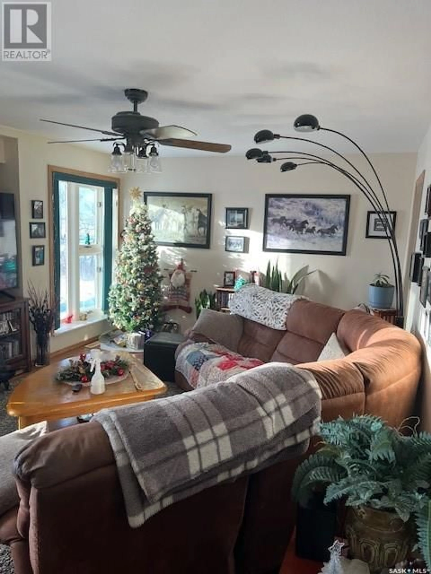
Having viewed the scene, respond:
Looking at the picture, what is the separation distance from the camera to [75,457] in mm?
1137

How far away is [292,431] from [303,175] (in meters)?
3.95

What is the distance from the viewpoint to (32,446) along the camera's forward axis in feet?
3.73

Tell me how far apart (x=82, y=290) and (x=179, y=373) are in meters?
2.24

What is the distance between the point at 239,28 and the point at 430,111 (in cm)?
175

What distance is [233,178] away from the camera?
521cm

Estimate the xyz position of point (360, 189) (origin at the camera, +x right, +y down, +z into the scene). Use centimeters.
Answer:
(133, -90, 377)

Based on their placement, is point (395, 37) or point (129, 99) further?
point (129, 99)

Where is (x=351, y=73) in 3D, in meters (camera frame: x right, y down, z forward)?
(0.71, -1.12, 2.14)

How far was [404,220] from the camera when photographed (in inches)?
179

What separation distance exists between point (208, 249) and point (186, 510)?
4.27 m

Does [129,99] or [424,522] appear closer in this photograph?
[424,522]

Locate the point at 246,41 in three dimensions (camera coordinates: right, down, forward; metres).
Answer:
(0.14, -1.09, 1.82)

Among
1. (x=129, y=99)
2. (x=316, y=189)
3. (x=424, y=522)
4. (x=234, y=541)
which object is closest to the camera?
(x=424, y=522)

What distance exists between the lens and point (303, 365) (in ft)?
6.01

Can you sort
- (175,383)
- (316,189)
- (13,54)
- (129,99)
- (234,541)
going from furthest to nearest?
1. (316,189)
2. (175,383)
3. (129,99)
4. (13,54)
5. (234,541)

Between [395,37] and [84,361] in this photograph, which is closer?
[395,37]

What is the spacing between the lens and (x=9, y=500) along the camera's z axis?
1548mm

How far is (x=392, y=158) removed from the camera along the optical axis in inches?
178

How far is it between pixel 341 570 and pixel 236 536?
52 centimetres

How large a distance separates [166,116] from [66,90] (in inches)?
33.8

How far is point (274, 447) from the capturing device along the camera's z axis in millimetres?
1447

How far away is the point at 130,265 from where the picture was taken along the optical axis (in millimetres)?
5102
